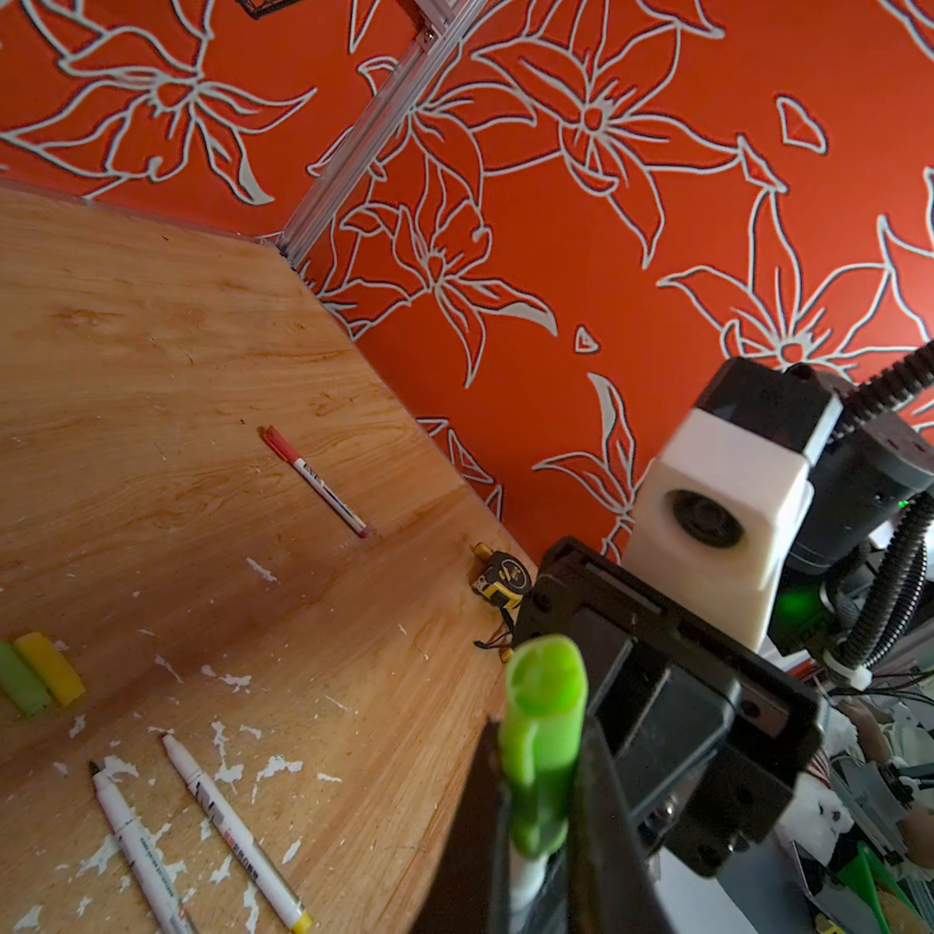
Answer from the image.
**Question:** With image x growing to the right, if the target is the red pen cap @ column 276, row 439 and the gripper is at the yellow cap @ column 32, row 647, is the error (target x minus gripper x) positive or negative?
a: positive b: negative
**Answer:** a

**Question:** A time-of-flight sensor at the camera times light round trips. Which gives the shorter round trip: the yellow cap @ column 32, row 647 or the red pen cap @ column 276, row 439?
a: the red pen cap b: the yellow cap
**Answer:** b

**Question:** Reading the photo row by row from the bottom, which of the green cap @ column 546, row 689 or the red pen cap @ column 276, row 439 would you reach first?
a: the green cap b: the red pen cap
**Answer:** a

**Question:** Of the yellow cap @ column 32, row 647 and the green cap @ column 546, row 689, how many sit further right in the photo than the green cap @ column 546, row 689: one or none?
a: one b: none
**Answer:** b

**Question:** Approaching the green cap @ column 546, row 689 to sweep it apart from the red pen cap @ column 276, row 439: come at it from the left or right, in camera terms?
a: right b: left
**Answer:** b

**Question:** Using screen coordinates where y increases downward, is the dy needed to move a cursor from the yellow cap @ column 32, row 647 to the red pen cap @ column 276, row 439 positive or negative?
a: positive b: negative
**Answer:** b

